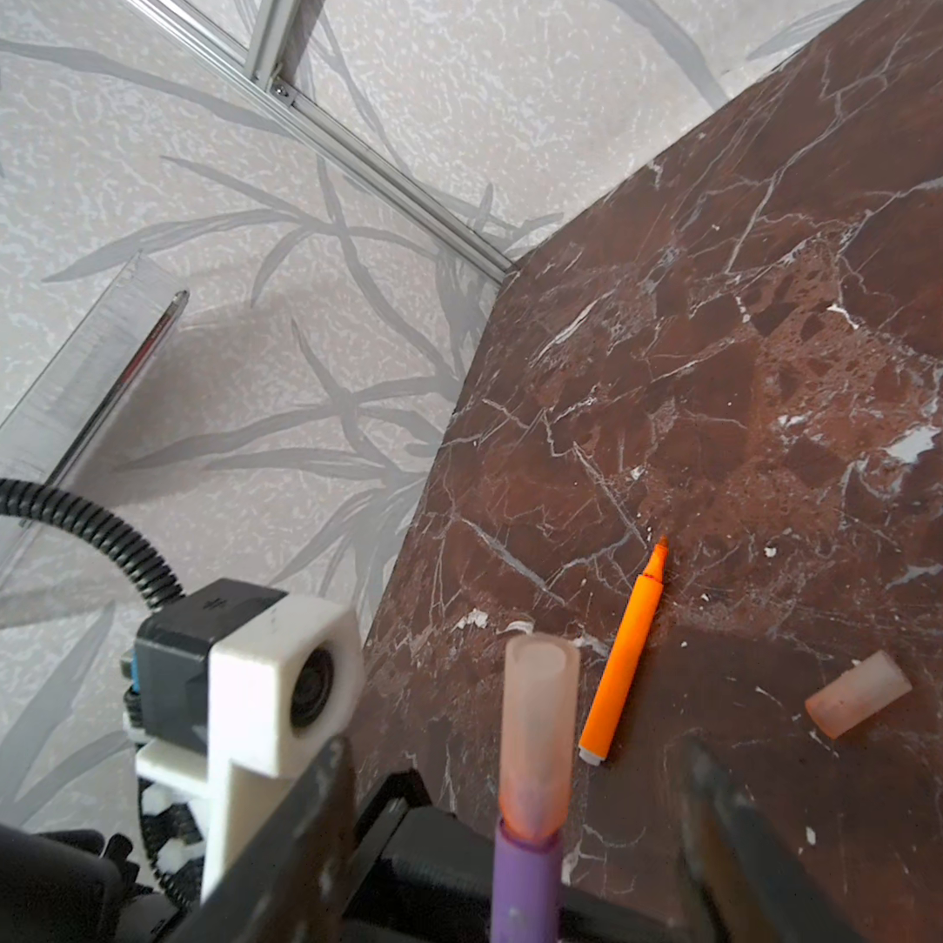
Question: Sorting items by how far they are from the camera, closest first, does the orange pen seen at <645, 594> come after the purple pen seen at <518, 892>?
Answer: yes

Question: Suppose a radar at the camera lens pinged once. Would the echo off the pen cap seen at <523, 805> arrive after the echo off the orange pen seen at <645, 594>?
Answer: no

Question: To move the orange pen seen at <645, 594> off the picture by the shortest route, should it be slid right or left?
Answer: right

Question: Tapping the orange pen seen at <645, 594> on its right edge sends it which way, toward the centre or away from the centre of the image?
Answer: toward the centre

